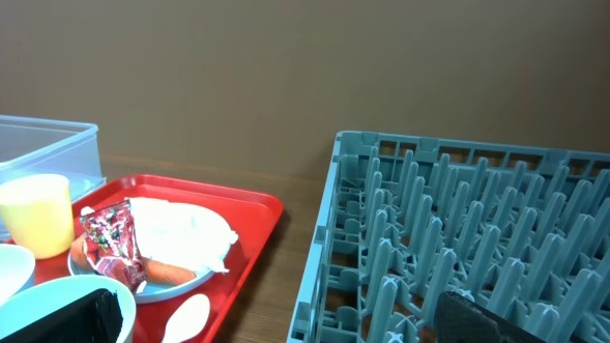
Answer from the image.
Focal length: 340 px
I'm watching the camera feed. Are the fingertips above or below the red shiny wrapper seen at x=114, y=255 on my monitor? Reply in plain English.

The fingertips appear below the red shiny wrapper seen at x=114, y=255 in the shot.

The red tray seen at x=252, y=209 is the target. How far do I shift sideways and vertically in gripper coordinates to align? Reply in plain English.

Shift 3.8 centimeters left and 18.2 centimeters down.

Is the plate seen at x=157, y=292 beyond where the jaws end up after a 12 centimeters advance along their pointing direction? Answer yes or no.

yes

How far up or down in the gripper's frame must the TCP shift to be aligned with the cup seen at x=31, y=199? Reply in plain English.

For the arm to point straight at the cup seen at x=31, y=199, its up/down shift in the tool frame is 10.0 centimeters down.

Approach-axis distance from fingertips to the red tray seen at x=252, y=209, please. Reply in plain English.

38.6 centimeters or so.

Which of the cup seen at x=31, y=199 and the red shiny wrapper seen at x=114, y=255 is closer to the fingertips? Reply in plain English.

Closest is the red shiny wrapper.

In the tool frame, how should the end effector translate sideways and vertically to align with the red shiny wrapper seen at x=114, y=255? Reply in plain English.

You'd move 17.0 centimeters left and 14.3 centimeters down.

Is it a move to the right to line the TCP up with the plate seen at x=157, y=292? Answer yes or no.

no

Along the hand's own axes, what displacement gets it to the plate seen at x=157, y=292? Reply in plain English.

It's 11.6 centimeters left, 16.2 centimeters down and 18.1 centimeters forward in the gripper's frame.

